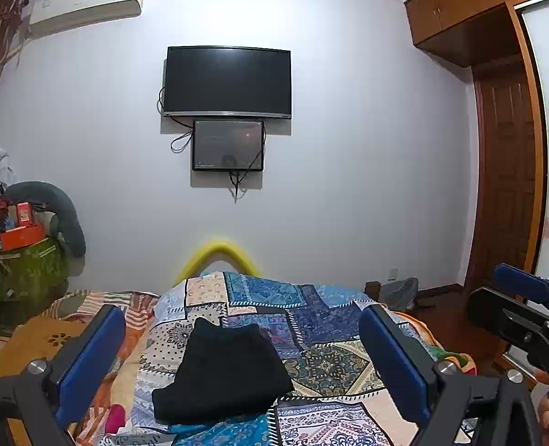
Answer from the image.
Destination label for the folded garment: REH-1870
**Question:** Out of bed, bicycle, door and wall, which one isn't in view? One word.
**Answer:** Bicycle

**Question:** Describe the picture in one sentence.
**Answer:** A bedroom with a folded black garment on a patchwork-covered bed, two dark screens on a pale wall, and gripper jaws at the sides of the frame.

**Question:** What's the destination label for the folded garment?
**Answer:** The destination label is REH-1870.

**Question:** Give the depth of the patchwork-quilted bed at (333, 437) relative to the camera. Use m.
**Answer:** 0.34m

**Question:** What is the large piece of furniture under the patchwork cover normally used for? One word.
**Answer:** Sleeping

